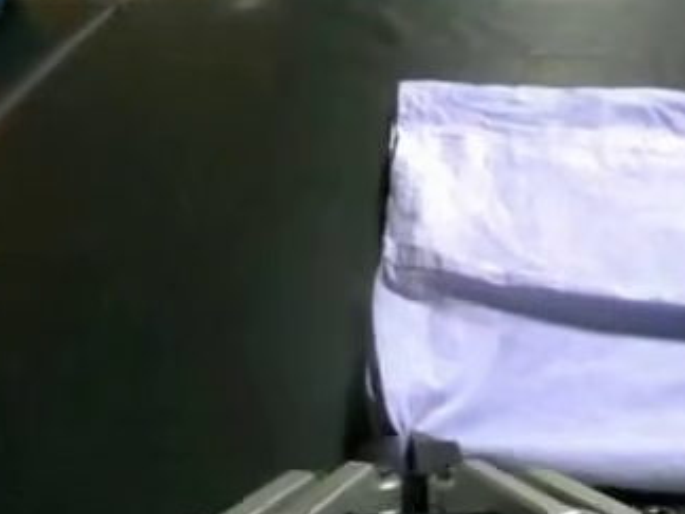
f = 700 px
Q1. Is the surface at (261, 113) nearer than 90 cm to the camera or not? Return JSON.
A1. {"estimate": true}

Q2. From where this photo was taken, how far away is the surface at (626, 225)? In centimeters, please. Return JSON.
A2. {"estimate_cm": 31.9}

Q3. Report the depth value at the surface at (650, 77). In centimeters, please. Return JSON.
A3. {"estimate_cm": 46.9}

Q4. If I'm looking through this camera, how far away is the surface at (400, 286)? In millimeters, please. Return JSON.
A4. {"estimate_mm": 295}

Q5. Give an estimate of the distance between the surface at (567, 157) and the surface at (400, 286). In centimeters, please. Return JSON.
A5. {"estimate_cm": 14.1}

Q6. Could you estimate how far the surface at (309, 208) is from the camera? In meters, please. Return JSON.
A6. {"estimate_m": 0.364}

